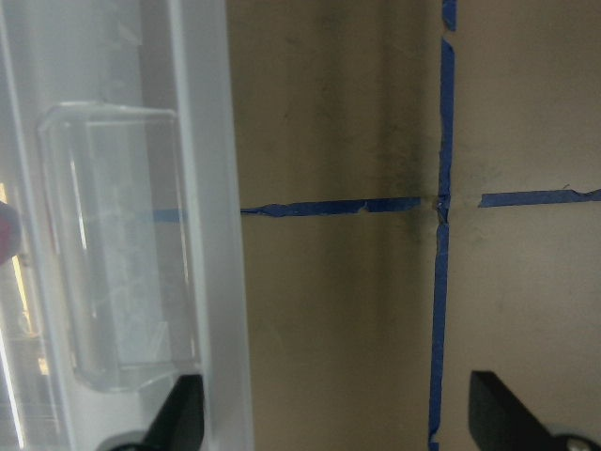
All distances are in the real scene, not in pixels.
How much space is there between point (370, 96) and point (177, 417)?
245mm

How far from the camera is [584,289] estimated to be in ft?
1.134

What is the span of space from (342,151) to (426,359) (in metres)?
0.179

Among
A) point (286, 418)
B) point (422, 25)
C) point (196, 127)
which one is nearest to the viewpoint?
point (196, 127)

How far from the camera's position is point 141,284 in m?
0.248

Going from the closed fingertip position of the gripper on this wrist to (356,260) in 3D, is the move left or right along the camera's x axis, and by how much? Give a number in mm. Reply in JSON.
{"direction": "right", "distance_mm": 27}

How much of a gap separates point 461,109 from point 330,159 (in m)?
0.100

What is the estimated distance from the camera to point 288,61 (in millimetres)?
293

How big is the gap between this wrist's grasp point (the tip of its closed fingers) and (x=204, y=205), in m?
0.098

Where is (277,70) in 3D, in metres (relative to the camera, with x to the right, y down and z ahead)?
(-0.019, -0.103, 0.294)

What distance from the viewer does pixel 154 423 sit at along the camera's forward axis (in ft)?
0.377

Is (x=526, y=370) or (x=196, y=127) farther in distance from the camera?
(x=526, y=370)

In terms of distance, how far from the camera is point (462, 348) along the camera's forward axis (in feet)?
1.140

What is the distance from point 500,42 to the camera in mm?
301

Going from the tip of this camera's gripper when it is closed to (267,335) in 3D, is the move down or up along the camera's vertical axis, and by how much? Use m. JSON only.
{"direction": "down", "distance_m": 0.027}

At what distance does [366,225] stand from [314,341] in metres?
0.099

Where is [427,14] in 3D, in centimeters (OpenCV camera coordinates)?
(8.2, -14.1, 29.4)

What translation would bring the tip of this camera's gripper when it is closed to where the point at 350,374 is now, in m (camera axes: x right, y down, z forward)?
(0.024, 0.060, 0.185)

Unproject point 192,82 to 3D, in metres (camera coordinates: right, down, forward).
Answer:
(-0.061, -0.075, 0.232)

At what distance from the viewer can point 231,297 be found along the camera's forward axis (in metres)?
0.218

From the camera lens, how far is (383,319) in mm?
337

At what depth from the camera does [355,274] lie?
0.327 m

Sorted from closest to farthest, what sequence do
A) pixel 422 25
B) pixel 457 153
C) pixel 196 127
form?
pixel 196 127, pixel 422 25, pixel 457 153

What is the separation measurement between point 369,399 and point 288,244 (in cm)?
14.5

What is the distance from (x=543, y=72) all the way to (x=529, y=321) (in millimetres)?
191

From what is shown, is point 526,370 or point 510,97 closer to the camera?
point 510,97

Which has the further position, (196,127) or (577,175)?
(577,175)
